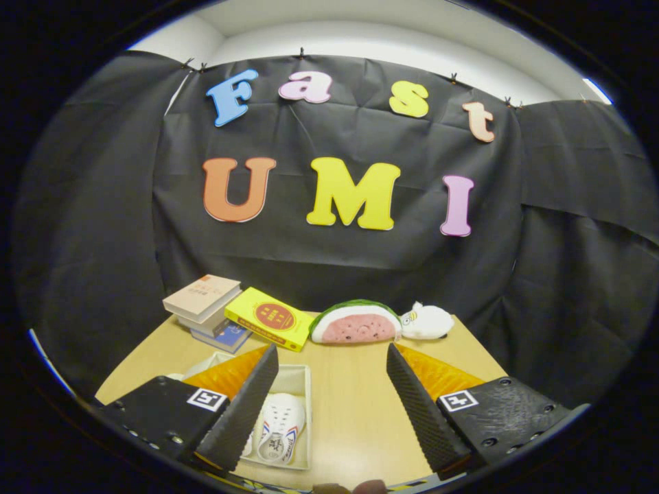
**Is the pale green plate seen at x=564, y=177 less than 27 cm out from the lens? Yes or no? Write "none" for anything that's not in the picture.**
none

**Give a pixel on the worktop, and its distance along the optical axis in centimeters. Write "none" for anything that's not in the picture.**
x=348, y=405, 33.3 cm

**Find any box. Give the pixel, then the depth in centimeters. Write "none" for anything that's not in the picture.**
x=296, y=374, 37.2 cm

